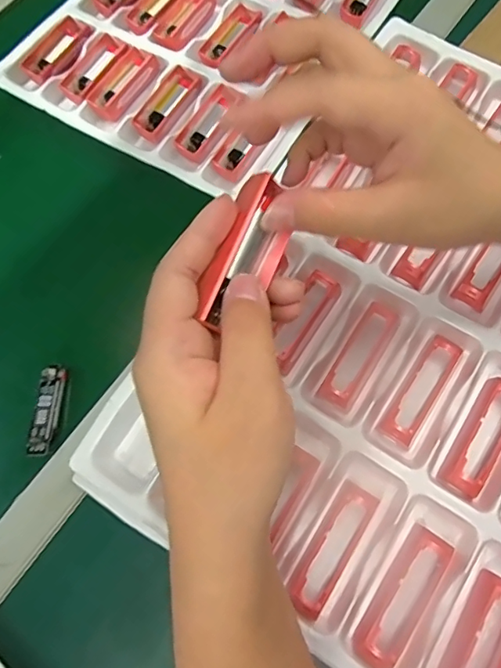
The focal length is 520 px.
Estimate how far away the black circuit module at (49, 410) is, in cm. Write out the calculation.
Edges: (57, 365), (38, 456)
Actual size ≈ 7.3 cm
Size in the image = √((57 − 38)² + (456 − 365)²) = 93 px
Distance = focal length × actual size / size in the image = 520 × 7.3 / 93 = 40.8 cm
